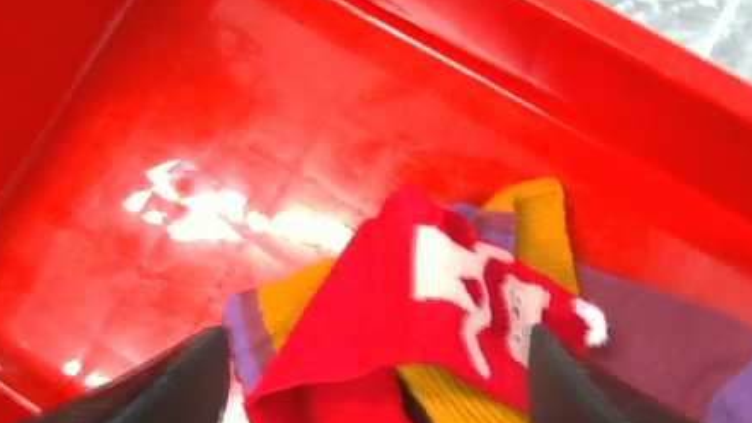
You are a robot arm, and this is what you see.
distance gripper fingertips→the red sock at 403,319? A rough figure will do. Answer in a sentence.
Answer:
Distance is 7 cm.
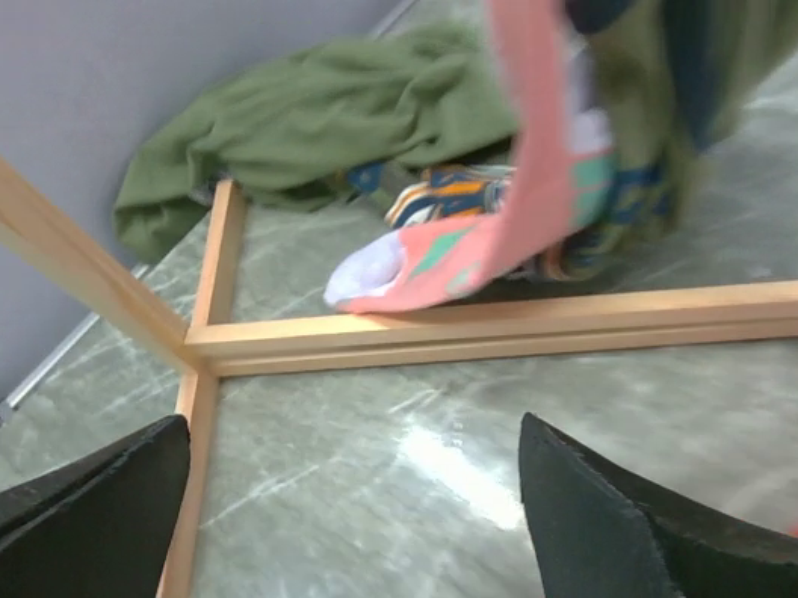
distance gripper fingertips→the pink-and-teal sock at 540,151? A rough figure will do. Answer in a sentence.
Answer:
Distance is 12 cm.
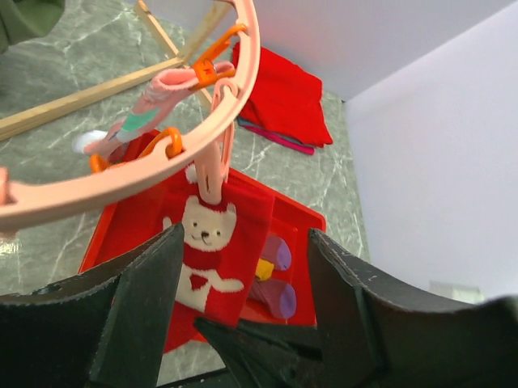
distance gripper fingertips→the pink clip at 212,174? A rough figure will do. Answer in a sentence.
Answer:
Distance is 4 cm.
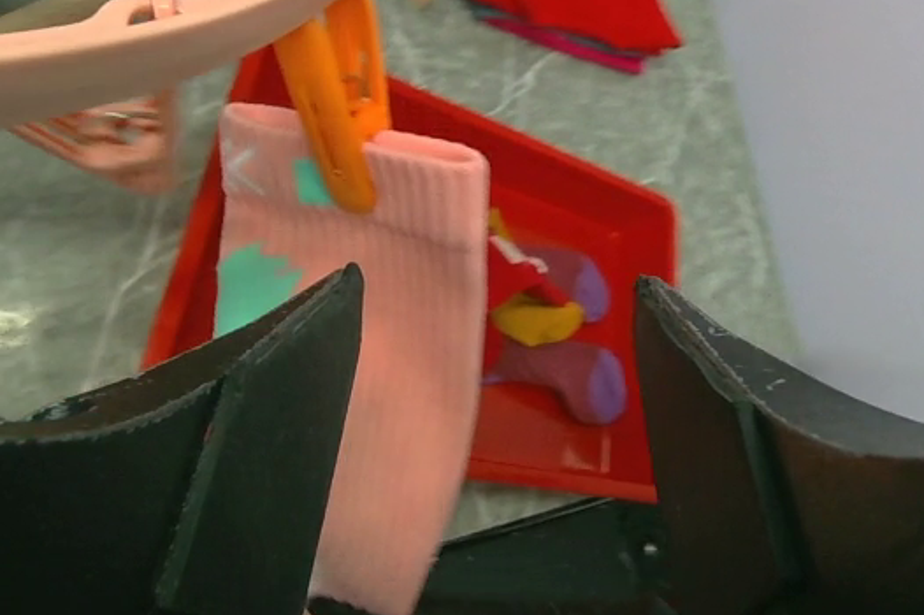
distance gripper fingertips→the pink sock at 387,308? A rough figure will do. Answer in a sentence.
Answer:
Distance is 7 cm.
